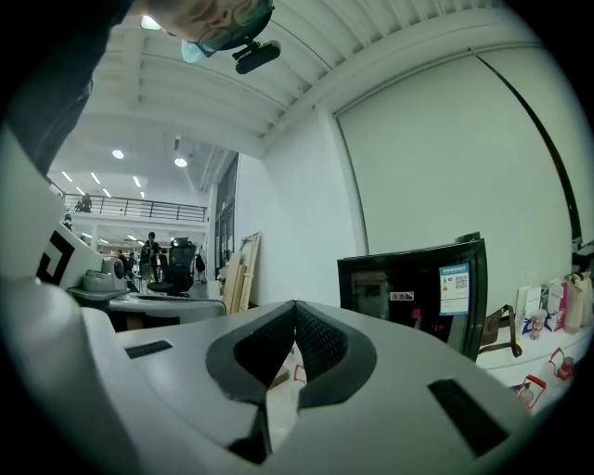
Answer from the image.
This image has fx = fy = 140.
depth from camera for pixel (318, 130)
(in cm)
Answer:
Roughly 121.4 centimetres.
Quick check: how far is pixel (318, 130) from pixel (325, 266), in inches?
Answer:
I get 51.7 inches.
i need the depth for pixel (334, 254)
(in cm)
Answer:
Looks like 104.2 centimetres.
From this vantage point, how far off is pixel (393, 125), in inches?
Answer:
Maybe 32.3 inches.
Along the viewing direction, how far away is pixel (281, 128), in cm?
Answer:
Its depth is about 154.4 centimetres.
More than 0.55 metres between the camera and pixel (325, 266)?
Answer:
Yes.
